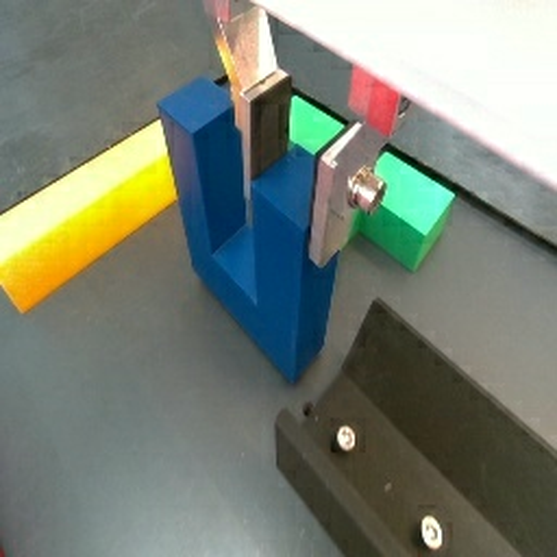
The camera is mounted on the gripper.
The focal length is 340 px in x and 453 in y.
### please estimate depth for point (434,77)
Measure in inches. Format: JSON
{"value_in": 2.6}

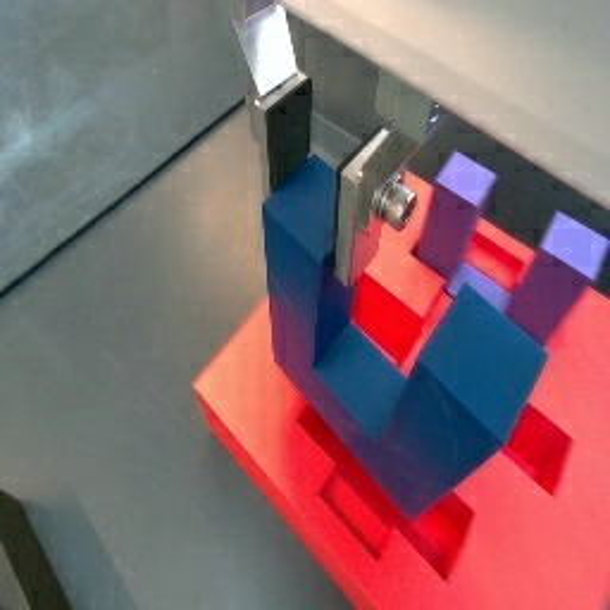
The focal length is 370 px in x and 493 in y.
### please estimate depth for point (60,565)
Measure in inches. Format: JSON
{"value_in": 9.6}

